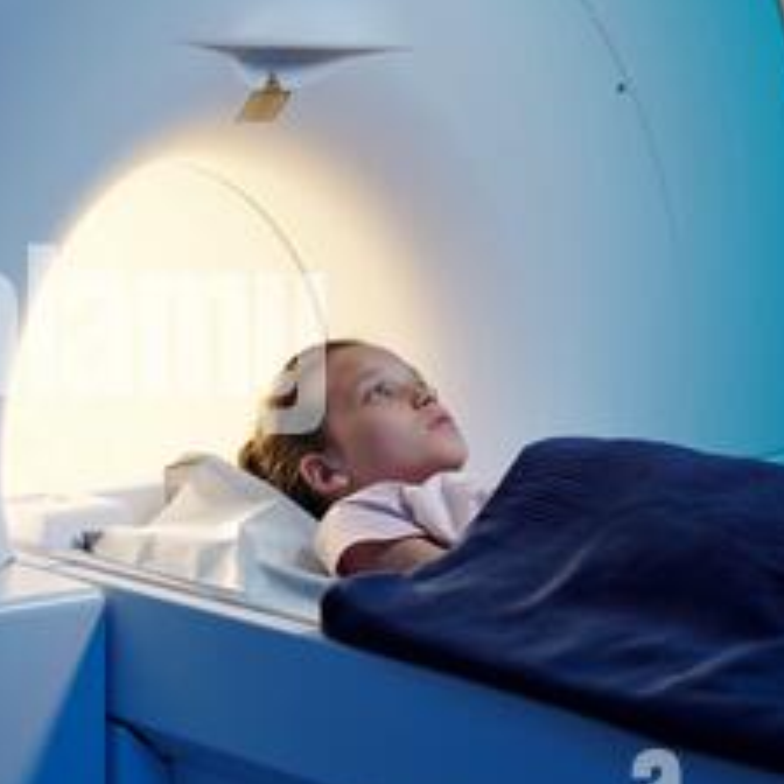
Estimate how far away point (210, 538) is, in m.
1.865
